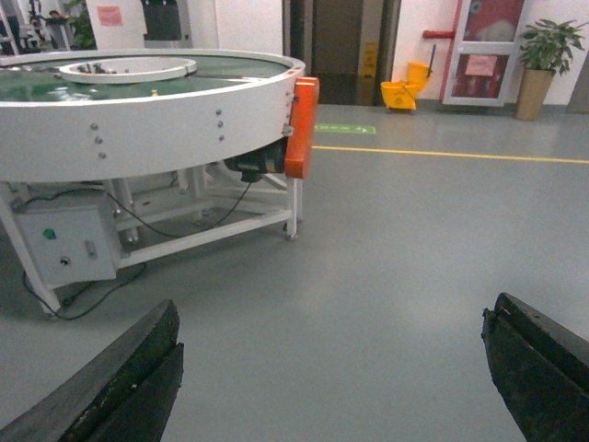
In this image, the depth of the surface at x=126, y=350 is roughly 0.08 meters.
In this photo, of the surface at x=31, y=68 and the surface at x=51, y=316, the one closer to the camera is the surface at x=51, y=316.
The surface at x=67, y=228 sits 1.30 meters from the camera.
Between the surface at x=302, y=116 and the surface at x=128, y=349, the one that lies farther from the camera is the surface at x=302, y=116.
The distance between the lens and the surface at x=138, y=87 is 1.50 meters.
